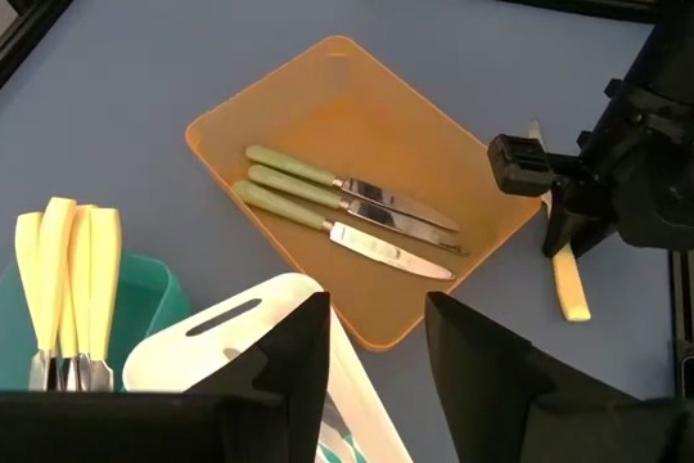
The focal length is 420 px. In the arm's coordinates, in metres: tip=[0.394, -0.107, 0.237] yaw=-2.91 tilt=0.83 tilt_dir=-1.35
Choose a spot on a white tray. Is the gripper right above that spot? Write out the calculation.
White tray: at (225, 340)
Where the gripper would land: (351, 392)
Gap right in the picture ≈ -0.089 m
Gap up in the picture ≈ 0.036 m
Picture right, in the arm's axes = (cos(yaw), sin(yaw)) = (cos(-2.91), sin(-2.91)) = (-0.973, -0.230)
Picture up, in the arm's axes = (-sin(yaw), cos(yaw)) = (0.230, -0.973)
Move = gap right × picture right + gap up × picture up = -0.089 × (-0.973, -0.230) + 0.036 × (0.230, -0.973) = (0.095, -0.015) m
Goal = tip + move = (0.394, -0.107) + (0.095, -0.015) = (0.489, -0.122) m
Distance to move = √(0.095² + (-0.015)²) = 0.096 m
Lined up (within 0.02 m)? 0.096 ≥ 0.02, so no
